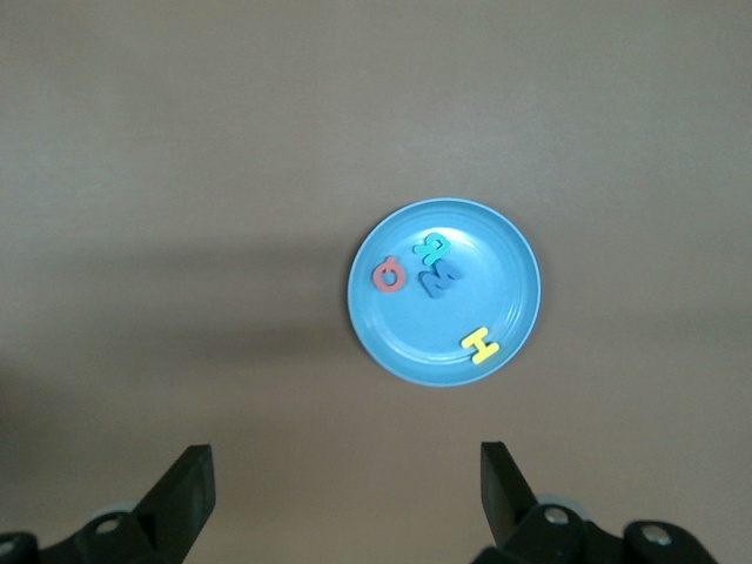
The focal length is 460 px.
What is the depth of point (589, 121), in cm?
45.7
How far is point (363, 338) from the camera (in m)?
0.474
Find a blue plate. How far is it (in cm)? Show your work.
Location: (444, 282)
Opposite edges: (348, 292), (539, 292)
Span in the image = 539 - 348 = 191 px
True span ≈ 19.6 cm
Distance = focal length * true span / span in the image = 460 * 19.6 / 191 = 47.2 cm
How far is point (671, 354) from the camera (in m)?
0.498
